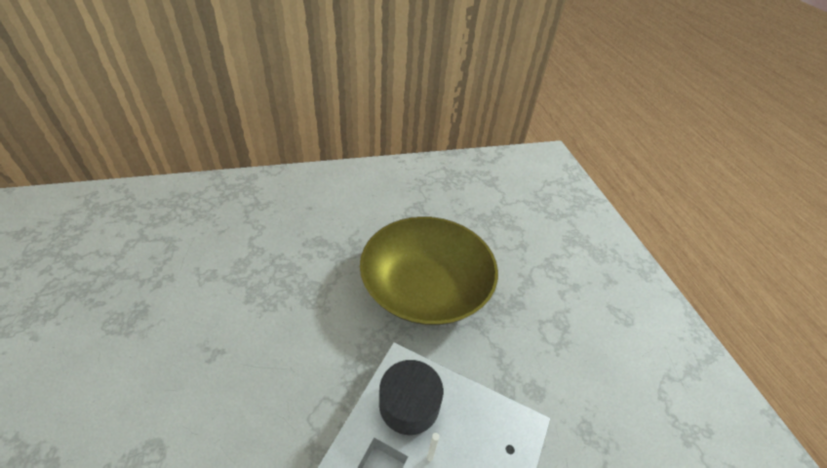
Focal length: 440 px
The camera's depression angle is 46°.
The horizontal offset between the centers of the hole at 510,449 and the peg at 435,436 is 5.8 cm.
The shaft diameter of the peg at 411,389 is 4.6 cm.
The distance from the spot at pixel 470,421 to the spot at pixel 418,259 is 17.7 cm.
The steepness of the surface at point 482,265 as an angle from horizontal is 51°.
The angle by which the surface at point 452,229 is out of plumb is 29°.
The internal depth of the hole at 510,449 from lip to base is 1.0 cm.
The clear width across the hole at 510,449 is 0.7 cm.
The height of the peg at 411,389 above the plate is 2.5 cm.
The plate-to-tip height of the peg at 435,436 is 4.1 cm.
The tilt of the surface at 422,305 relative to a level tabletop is 1°.
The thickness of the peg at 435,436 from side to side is 0.5 cm.
